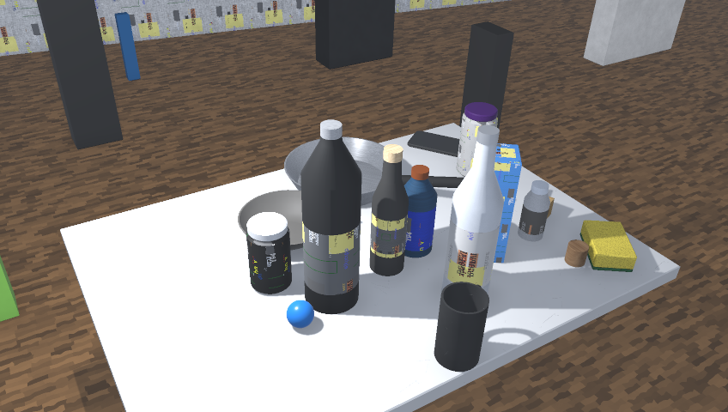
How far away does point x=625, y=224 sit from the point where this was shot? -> 2.332 metres
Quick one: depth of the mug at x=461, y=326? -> 0.870 metres
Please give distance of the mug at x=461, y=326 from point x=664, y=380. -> 1.131 metres
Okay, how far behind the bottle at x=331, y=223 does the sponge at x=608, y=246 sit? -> 0.207 metres
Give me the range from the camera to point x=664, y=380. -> 1.722 metres
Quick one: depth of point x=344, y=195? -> 0.892 metres
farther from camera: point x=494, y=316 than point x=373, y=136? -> no
